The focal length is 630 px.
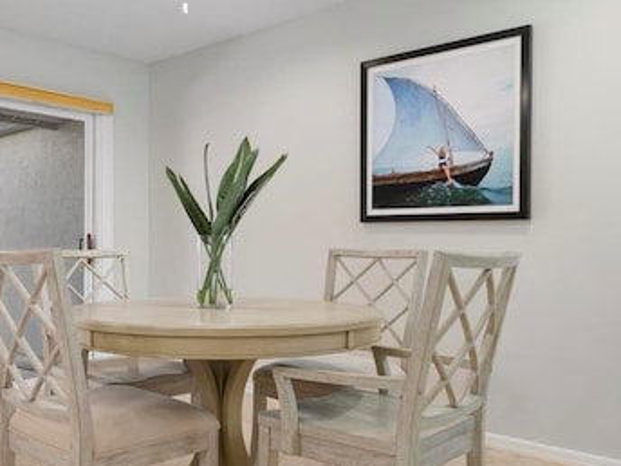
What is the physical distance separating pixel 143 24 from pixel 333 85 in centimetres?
129

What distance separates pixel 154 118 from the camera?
475 centimetres

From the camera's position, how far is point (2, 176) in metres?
4.85

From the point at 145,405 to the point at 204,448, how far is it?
0.72 ft

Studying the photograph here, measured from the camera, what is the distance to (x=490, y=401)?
3.21 metres

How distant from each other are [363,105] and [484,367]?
206 cm

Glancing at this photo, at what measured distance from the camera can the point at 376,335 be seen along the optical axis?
1.91 metres

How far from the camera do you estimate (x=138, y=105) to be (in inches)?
186

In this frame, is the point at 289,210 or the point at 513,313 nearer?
the point at 513,313

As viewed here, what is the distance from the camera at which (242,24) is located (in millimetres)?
3995

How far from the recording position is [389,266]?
3.51 m

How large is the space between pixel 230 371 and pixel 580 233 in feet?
5.82

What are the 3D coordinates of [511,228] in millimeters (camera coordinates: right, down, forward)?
(934, -20, 3149)

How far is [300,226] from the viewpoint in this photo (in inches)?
153

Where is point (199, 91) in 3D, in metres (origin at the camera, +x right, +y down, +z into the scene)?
(-0.81, -1.02, 4.46)

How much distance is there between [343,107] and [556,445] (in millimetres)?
2044

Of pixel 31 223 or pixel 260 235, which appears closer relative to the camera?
pixel 260 235

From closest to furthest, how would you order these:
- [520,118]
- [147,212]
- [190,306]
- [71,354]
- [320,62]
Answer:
1. [71,354]
2. [190,306]
3. [520,118]
4. [320,62]
5. [147,212]

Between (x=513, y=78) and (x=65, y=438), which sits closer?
(x=65, y=438)

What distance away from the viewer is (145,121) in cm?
477

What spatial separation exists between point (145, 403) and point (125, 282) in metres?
1.20

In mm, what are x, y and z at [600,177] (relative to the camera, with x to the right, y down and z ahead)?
(1230, -237, 2935)

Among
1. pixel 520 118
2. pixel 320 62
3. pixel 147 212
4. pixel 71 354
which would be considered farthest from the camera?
pixel 147 212
